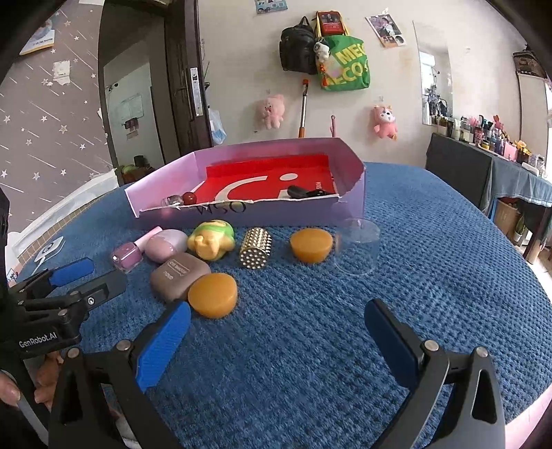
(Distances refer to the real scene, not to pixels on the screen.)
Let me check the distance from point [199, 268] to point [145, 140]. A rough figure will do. 4.6 m
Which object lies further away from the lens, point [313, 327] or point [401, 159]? point [401, 159]
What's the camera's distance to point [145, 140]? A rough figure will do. 3.4 m
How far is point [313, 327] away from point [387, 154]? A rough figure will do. 1.5 m
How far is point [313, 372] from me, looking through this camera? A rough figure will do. 0.1 m
